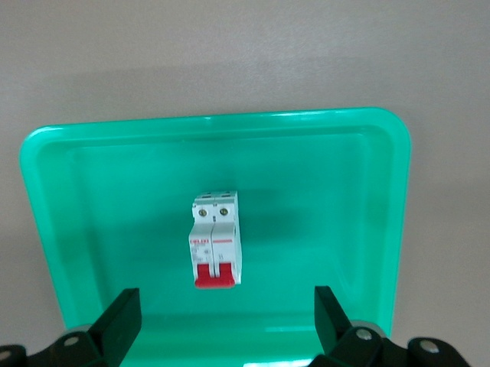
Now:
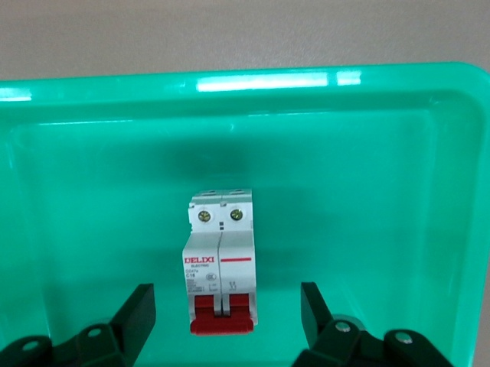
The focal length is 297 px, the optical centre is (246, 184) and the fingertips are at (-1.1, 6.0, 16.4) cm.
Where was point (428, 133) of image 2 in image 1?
[363, 150]
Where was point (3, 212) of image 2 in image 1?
[64, 206]
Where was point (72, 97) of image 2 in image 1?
[107, 134]
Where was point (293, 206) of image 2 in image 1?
[267, 201]
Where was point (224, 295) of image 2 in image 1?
[215, 263]
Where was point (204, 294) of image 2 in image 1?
[203, 263]
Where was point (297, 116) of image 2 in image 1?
[269, 140]
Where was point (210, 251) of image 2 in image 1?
[206, 235]
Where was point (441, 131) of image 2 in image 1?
[371, 149]
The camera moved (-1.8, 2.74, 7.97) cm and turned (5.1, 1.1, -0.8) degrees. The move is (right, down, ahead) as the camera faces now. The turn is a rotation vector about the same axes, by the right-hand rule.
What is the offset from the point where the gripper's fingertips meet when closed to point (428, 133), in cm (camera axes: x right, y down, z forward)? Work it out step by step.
Same point in image 1: (363, 150)
Lens distortion: small
Corrected for the turn = (363, 150) rotated by (-5.1, -1.1, 0.8) degrees = (356, 178)
Disparity in x = 356 - 428 = -72 px
Pixels from centre = 356 - 246 = 110 px
Depth = (focal length · move right - pixels from centre · move ahead) / disparity = (297 · (-1.8) - 110 · 7.97) / (-72) = (-534.6 - 876.7) / (-72) = -1411.3 / (-72) = 19.6 cm
Right of the camera = (x - centre x) · depth / focal length = (428 - 246) · 19.6 / 297 = 12.0 cm
Down from the camera = (y - centre y) · depth / focal length = (133 - 184) · 19.6 / 297 = -3.4 cm
Offset = (right, down, depth) - fingertips = (12.0, -3.4, 19.6) - (-1.1, 6.0, 16.4) = (13.1, -9.4, 3.2) cm
Is that point where the fingertips would close? no
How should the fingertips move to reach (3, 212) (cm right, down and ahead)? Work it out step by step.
Same point in image 1: (64, 206)
Lens distortion: small
Corrected for the turn = (64, 206) rotated by (-5.1, -1.1, 0.8) degrees = (54, 231)
Disparity in x = 54 - 3 = 51 px
Pixels from centre = 54 - 246 = -192 px
Depth = (focal length · move right - pixels from centre · move ahead) / disparity = (297 · (-1.8) - (-192) · 7.97) / 51 = (-534.6 - (-1530.24)) / 51 = 995.64 / 51 = 19.5 cm
Right of the camera ≈ -16.2 cm
Down from the camera ≈ 1.9 cm
Offset = (right, down, depth) - fingertips = (-16.2, 1.9, 19.5) - (-1.1, 6.0, 16.4) = (-15.1, -4.1, 3.1) cm
Is that point where the fingertips would close? no
